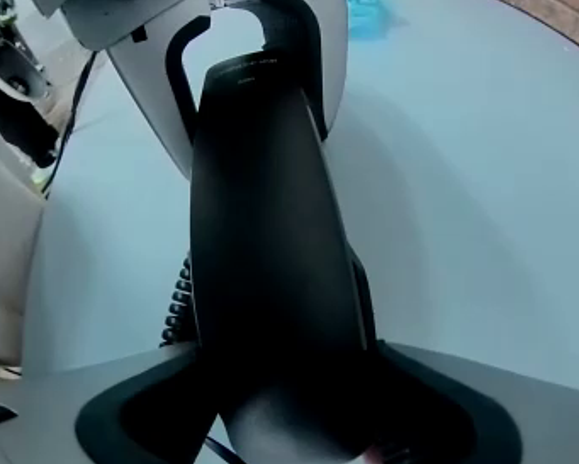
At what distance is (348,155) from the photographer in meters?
0.160

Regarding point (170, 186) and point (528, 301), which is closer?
point (528, 301)

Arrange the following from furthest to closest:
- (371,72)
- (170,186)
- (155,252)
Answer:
(371,72), (170,186), (155,252)

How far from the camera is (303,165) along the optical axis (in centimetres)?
9.4

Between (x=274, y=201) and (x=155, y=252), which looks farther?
(x=155, y=252)

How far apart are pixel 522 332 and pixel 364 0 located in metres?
0.345

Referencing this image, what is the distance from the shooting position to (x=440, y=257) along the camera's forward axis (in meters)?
0.121

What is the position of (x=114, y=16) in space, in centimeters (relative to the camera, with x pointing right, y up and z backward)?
(-7.1, 8.5, -7.2)

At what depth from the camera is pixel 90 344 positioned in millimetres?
123

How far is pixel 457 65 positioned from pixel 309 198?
0.807 feet

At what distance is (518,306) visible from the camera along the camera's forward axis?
10.2 cm

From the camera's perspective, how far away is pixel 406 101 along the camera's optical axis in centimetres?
18.1

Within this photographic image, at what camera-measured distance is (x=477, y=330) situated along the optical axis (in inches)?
4.00

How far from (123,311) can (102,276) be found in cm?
3.1

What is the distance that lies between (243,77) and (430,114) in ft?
0.465

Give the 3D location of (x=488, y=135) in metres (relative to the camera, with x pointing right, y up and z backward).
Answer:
(0.150, 0.071, -0.155)

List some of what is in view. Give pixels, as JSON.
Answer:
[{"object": "coiled cord", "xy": [179, 288]}]

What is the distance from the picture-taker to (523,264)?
111 mm
